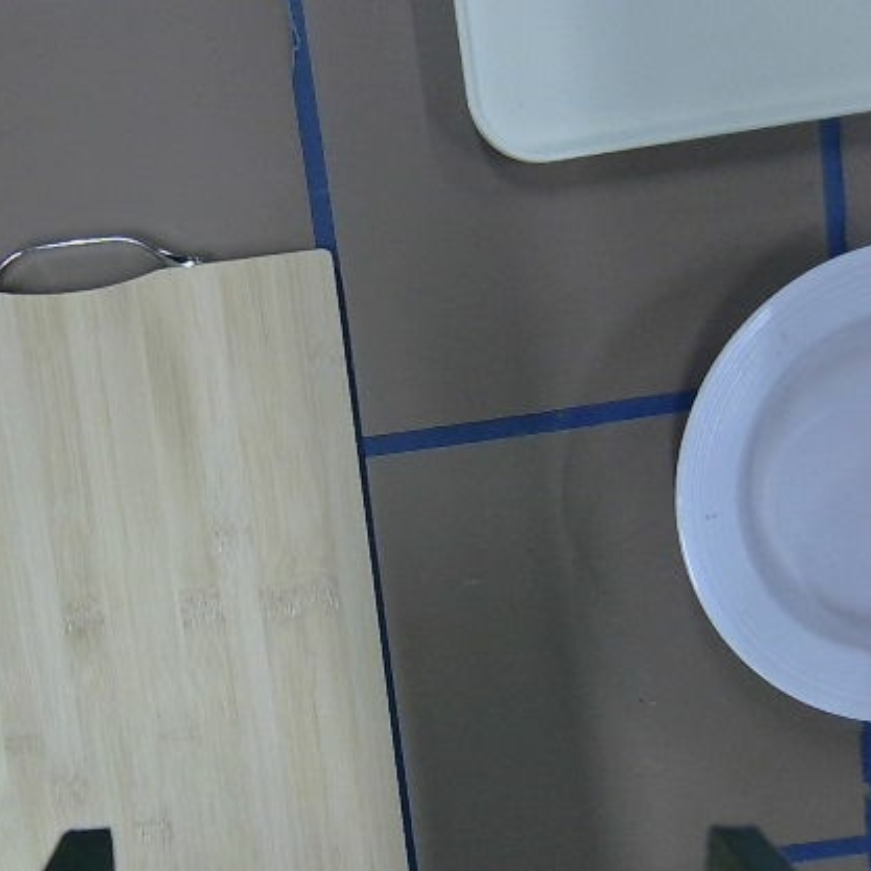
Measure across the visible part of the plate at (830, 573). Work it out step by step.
Real span ≈ 20.8 cm
Opposite edges: (833, 260), (833, 711)
Span in the image = 711 − 260 = 451 px
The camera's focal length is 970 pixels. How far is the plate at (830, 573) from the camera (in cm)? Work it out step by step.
Distance from the camera = focal length × real span ÷ span in the image = 970 × 20.8 ÷ 451 = 44.7 cm
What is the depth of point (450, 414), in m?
0.470
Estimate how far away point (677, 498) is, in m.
0.438
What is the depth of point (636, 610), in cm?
48.1
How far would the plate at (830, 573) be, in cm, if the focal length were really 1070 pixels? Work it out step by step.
Distance from the camera = focal length × real span ÷ span in the image = 1070 × 20.8 ÷ 451 = 49.3 cm
